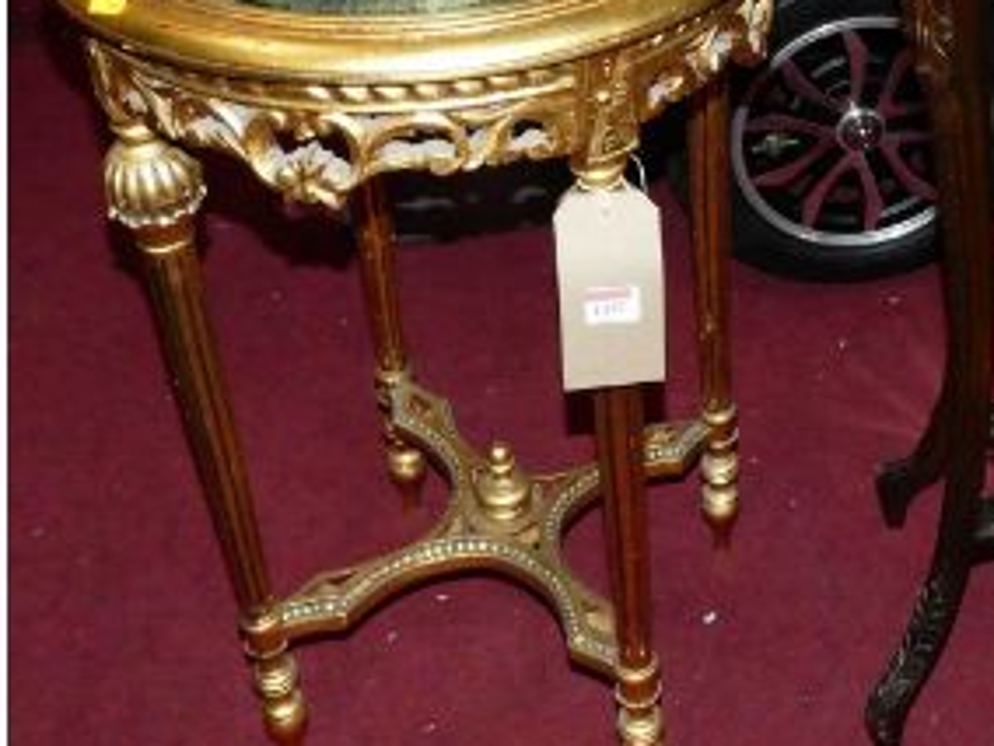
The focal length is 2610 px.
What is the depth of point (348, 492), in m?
2.346
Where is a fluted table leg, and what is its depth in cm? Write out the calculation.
Position in the image: (201, 390)
Opposite edges: (131, 124), (292, 740)
Apparent size = √((292 − 131)² + (740 − 124)²) = 637 px
Physical size ≈ 43.6 cm
Distance = focal length × physical size / apparent size = 2610 × 43.6 / 637 = 178.6 cm
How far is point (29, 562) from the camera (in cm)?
225.4
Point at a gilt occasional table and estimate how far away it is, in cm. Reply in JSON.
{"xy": [428, 61], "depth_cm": 159.6}
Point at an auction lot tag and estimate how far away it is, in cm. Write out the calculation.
Position in the image: (610, 288)
Opposite edges: (603, 190), (614, 383)
Apparent size = √((614 − 603)² + (383 − 190)²) = 193 px
Physical size ≈ 12.6 cm
Distance = focal length × physical size / apparent size = 2610 × 12.6 / 193 = 170.4 cm
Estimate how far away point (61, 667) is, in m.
2.147
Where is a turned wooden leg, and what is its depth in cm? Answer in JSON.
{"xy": [964, 201], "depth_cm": 186.6}
